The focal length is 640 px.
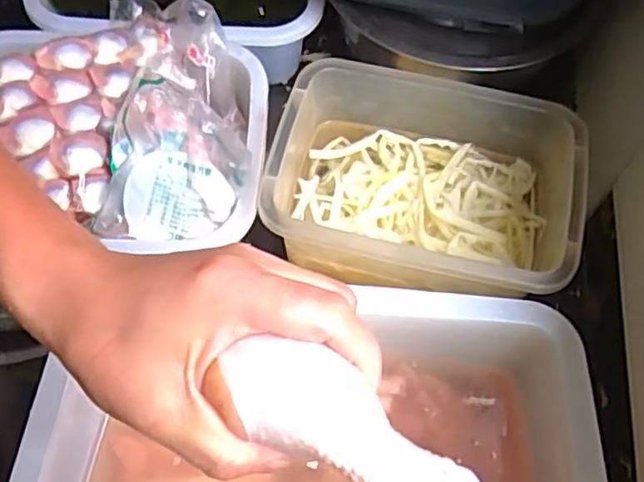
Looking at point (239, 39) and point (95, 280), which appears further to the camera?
point (239, 39)

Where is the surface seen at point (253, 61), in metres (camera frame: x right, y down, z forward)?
(-0.068, -0.178, 0.636)

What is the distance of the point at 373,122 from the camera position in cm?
61.2

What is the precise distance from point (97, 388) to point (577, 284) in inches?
19.30

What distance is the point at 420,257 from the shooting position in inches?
19.24

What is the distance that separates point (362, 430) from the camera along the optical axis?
233 mm

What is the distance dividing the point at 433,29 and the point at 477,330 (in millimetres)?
281

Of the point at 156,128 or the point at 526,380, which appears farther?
the point at 156,128

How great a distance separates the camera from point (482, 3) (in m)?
0.51

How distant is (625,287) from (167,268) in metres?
0.42

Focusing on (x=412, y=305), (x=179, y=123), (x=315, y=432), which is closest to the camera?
(x=315, y=432)

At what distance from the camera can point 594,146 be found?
23.87 inches

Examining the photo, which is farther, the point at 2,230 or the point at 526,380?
the point at 526,380

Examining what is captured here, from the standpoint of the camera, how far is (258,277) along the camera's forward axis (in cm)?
24.1

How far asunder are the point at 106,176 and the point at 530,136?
36.9 cm

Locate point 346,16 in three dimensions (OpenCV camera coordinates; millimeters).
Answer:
(23, -208, 595)

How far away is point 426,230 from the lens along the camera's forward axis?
22.87 inches

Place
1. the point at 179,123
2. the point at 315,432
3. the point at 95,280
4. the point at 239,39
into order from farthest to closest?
1. the point at 239,39
2. the point at 179,123
3. the point at 95,280
4. the point at 315,432

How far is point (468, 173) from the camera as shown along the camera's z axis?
589 millimetres

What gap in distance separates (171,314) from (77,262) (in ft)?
0.17

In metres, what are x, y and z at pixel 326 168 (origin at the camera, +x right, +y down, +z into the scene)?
(0.004, -0.071, 0.627)

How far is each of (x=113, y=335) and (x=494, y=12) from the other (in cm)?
41.4

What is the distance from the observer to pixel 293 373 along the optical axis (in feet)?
0.79
